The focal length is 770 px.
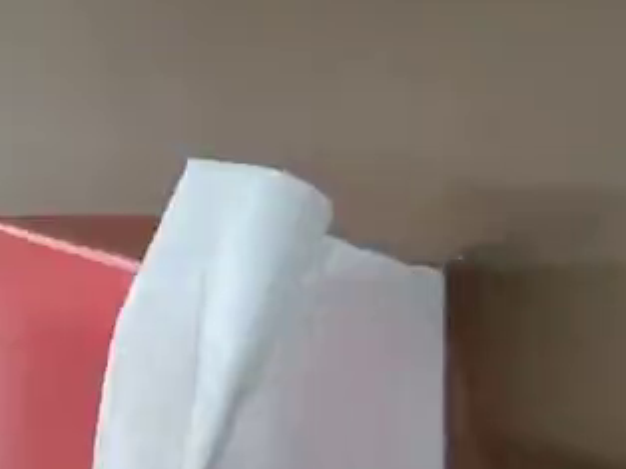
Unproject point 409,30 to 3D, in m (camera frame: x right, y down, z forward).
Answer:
(0.033, -0.070, 0.281)

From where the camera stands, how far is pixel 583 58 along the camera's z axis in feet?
0.765

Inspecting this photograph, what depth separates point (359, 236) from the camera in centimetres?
30.6

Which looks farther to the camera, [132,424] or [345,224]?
[345,224]

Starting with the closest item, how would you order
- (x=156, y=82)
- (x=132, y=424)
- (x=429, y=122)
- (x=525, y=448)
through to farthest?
1. (x=132, y=424)
2. (x=525, y=448)
3. (x=429, y=122)
4. (x=156, y=82)

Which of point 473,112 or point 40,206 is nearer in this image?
point 473,112

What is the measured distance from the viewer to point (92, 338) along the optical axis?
1.429 feet

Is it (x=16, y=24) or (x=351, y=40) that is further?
(x=16, y=24)

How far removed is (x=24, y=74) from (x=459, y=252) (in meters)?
0.411

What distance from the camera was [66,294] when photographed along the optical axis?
0.423 m

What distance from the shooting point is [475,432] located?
0.267m

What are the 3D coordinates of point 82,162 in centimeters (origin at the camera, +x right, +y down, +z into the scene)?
(-15.0, -4.7, 49.6)

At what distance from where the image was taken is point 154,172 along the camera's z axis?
16.73 inches

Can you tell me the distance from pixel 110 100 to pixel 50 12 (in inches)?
4.14

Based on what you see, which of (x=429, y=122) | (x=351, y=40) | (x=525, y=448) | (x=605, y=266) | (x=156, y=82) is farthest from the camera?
(x=156, y=82)

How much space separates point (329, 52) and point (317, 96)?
0.018 m

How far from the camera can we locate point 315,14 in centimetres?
31.7

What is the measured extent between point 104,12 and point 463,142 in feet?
0.905

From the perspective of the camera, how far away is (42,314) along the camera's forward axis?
41.7 centimetres

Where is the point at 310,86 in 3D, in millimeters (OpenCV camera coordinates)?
(-2, -59, 323)

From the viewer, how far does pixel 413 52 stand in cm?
28.0

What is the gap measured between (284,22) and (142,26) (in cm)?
12.3

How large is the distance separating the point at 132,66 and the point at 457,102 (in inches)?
9.09
